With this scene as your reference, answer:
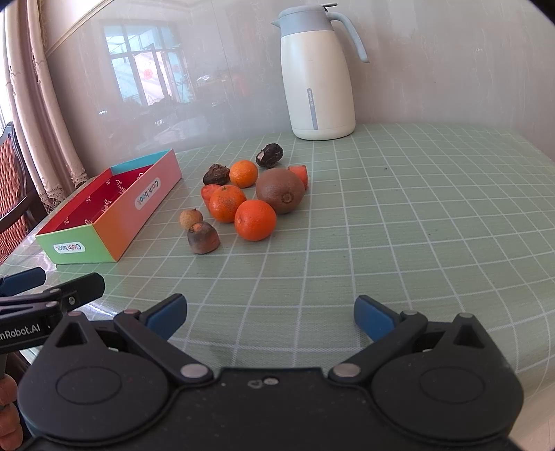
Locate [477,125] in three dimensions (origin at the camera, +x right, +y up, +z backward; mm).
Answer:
(473, 256, -412)

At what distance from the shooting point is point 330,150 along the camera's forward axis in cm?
39.0

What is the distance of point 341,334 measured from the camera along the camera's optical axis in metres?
0.144

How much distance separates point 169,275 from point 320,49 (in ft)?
1.313

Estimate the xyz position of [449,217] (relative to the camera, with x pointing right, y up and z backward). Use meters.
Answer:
(0.171, 0.018, -0.207)

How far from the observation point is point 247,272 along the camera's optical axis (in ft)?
0.679

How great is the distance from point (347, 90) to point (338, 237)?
312 millimetres

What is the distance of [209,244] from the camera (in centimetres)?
23.6

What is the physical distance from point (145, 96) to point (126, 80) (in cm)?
8.6

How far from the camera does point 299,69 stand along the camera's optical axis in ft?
1.200

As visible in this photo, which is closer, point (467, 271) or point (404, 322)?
point (404, 322)

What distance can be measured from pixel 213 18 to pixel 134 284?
1.829ft

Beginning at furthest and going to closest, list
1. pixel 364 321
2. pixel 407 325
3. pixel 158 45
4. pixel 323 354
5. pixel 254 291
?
pixel 158 45 → pixel 254 291 → pixel 323 354 → pixel 364 321 → pixel 407 325

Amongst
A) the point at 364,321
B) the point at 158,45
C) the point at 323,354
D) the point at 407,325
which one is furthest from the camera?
the point at 158,45

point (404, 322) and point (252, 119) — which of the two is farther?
point (252, 119)

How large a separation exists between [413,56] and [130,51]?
2.219 feet

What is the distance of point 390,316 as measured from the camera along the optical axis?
0.300 feet

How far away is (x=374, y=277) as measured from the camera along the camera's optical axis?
0.175 metres

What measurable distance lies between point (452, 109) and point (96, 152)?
1001mm

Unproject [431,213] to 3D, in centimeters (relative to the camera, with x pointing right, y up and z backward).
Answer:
(15.6, 2.3, -21.8)

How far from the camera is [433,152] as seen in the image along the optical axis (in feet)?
1.074

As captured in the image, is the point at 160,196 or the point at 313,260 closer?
the point at 313,260

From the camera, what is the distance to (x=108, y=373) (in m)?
0.047
